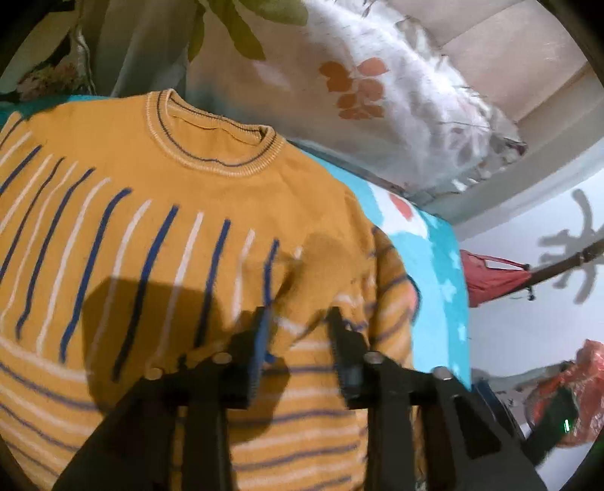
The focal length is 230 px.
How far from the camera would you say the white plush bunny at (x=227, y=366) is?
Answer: I don't see any white plush bunny in this image.
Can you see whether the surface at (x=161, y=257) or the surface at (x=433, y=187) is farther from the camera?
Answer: The surface at (x=433, y=187) sits farther back.
